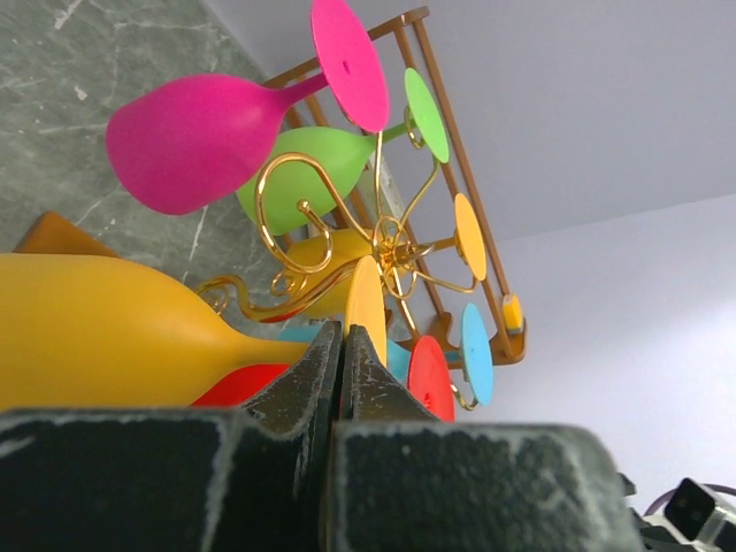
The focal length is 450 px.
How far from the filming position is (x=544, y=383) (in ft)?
2.989

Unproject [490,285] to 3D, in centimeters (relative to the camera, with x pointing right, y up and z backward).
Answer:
(17.3, -1.0, -63.1)

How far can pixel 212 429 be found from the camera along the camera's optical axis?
35 millimetres

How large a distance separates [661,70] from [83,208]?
82.3cm

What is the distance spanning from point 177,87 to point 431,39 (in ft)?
1.777

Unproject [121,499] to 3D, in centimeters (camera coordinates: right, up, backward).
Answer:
(-1.7, -1.5, -3.0)

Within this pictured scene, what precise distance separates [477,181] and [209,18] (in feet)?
1.894

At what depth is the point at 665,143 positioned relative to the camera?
810 millimetres

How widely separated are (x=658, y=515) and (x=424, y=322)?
465mm

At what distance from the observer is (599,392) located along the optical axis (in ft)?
2.804

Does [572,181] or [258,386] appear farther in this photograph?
[572,181]

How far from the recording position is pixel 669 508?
0.379m

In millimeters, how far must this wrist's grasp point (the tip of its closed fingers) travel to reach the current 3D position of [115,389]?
89

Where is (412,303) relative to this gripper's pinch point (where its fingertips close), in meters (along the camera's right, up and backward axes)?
(0.076, -0.022, -0.620)

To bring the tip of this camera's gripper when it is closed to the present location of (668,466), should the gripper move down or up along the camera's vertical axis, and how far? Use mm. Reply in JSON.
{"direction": "down", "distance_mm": 301}

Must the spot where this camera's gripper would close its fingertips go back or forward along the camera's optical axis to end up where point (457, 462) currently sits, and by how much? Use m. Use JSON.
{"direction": "back", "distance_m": 0.118}

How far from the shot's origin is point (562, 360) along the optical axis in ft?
3.000

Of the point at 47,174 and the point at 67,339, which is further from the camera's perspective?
the point at 47,174

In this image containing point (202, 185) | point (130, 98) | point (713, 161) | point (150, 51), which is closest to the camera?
point (202, 185)

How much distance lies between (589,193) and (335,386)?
0.988m

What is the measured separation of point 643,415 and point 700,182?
0.470 metres

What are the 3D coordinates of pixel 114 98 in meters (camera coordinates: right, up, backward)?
(-0.279, 0.200, -0.493)

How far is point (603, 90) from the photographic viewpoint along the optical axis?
0.736 m

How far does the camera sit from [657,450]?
77.5 centimetres

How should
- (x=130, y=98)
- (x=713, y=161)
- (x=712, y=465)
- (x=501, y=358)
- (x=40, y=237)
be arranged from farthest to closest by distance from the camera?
(x=713, y=161) > (x=712, y=465) > (x=501, y=358) > (x=130, y=98) > (x=40, y=237)

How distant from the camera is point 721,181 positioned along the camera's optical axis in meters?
0.865
